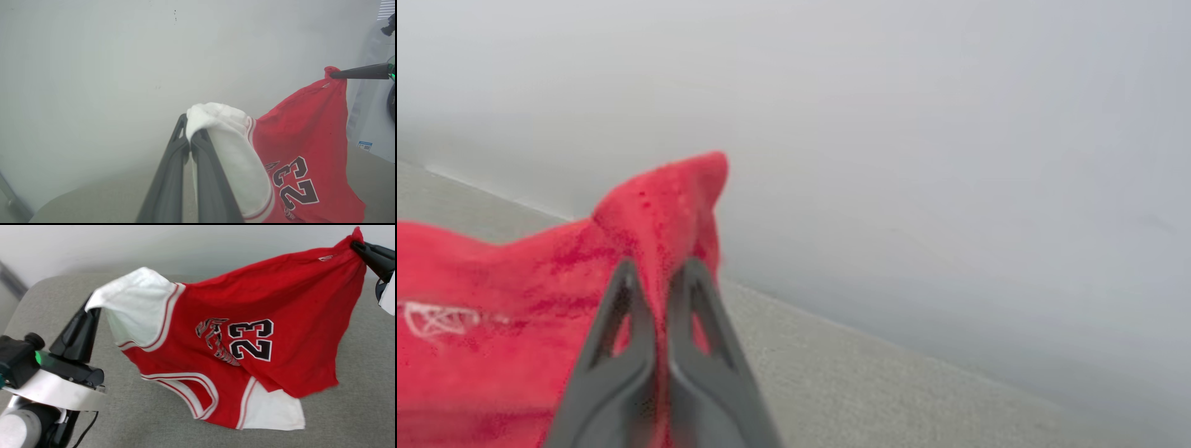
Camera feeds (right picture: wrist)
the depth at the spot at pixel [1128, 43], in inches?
17.7 inches
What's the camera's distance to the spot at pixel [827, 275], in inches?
25.3 inches
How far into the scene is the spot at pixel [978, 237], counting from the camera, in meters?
0.571 meters
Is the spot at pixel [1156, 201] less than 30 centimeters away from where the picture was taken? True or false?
false
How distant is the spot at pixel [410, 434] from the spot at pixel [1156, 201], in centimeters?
51.7 centimeters
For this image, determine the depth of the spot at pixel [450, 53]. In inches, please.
23.8 inches
